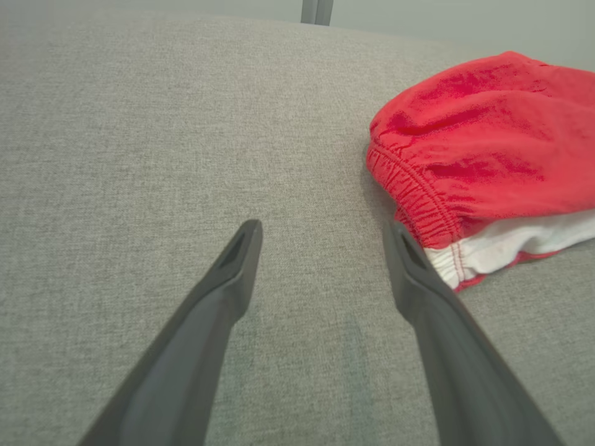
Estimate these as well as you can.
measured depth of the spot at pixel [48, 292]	12.8cm.
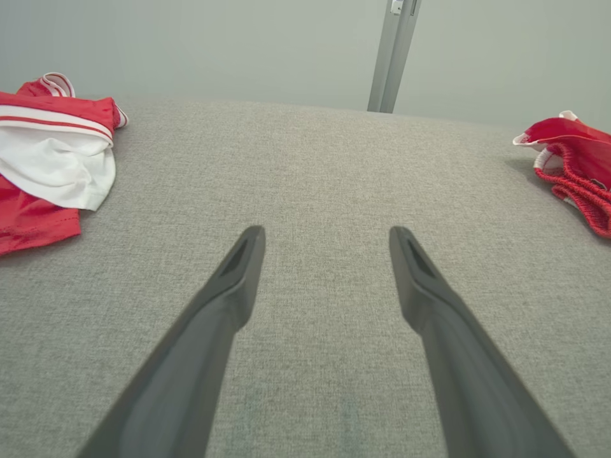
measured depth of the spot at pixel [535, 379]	16.3cm.
